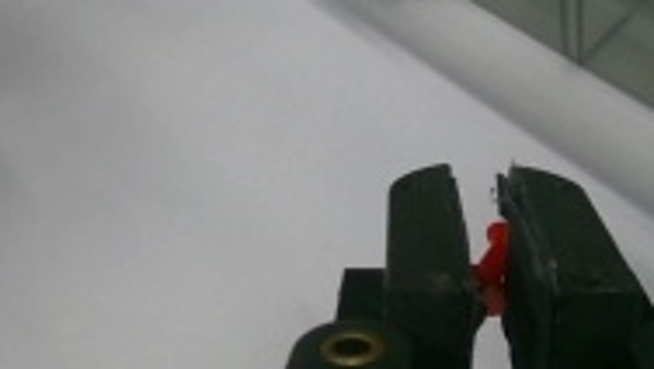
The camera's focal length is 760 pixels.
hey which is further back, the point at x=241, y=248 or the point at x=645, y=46 The point at x=241, y=248
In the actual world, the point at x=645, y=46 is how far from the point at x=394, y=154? 5.8 centimetres
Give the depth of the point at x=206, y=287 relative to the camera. 16.5 centimetres
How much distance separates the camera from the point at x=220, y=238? 17.1 centimetres
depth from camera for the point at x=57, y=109 20.4 centimetres
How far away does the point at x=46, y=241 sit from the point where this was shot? 18.3 centimetres
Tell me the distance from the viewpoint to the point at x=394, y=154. 16.9 centimetres
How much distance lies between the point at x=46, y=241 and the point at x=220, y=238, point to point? 4.3 centimetres
